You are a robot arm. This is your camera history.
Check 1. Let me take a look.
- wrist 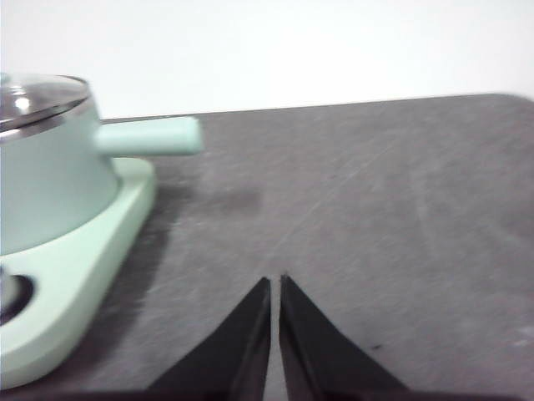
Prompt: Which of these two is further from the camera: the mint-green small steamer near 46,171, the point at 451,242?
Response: The point at 451,242

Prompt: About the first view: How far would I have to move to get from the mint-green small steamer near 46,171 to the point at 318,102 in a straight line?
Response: Approximately 53 cm

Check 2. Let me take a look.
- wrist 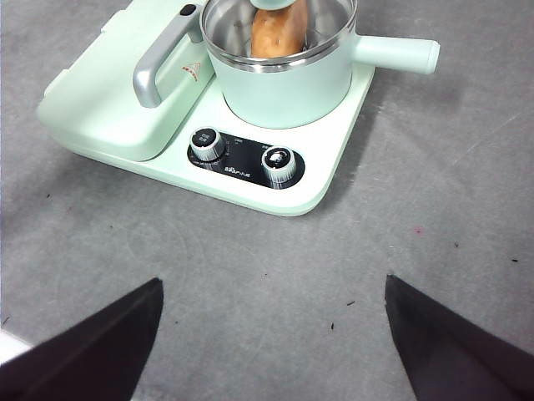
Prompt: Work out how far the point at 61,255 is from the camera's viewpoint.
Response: Approximately 44 cm

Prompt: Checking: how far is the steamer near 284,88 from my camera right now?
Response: Approximately 36 cm

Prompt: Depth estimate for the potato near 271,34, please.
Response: Approximately 38 cm

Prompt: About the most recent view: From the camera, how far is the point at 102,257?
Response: Approximately 43 cm

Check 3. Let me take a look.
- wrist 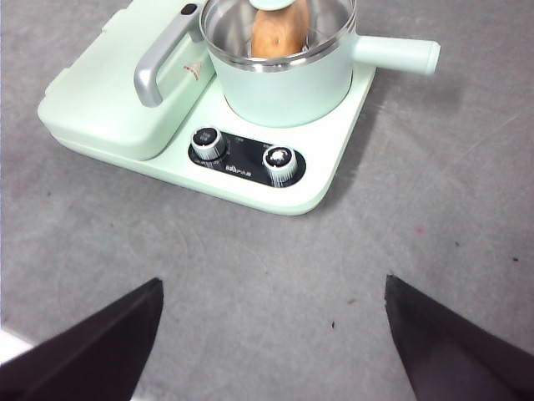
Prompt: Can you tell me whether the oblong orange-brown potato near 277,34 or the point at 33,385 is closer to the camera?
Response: The point at 33,385

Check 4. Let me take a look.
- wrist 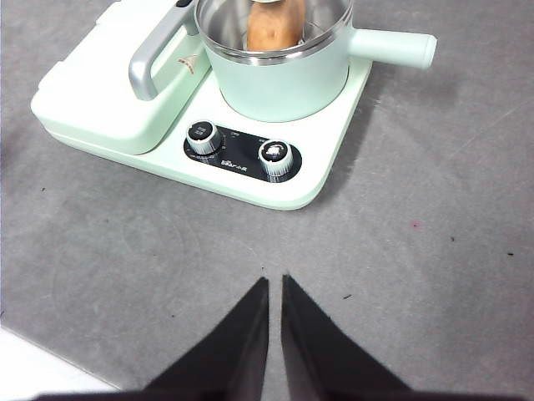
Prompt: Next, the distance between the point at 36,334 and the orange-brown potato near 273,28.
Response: Approximately 39 cm

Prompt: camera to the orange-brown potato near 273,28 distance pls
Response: Approximately 38 cm

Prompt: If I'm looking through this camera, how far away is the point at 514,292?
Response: Approximately 35 cm

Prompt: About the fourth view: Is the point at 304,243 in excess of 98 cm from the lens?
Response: No

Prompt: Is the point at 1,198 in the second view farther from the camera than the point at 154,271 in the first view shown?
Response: Yes

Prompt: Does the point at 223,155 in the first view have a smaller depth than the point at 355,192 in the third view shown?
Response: No

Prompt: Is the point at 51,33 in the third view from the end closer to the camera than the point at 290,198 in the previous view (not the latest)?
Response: No

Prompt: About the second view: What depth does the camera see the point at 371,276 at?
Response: Approximately 38 cm

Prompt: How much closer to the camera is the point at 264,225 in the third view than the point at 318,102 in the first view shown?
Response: 29 cm

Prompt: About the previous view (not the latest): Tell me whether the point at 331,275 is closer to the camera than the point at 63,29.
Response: Yes

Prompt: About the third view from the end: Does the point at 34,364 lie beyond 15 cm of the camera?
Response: No

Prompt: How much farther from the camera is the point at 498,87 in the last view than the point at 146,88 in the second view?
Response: 7 cm

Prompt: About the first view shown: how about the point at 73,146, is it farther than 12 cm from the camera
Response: Yes

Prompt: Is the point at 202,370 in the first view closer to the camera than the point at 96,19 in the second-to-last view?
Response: Yes

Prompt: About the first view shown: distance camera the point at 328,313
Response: Approximately 28 cm

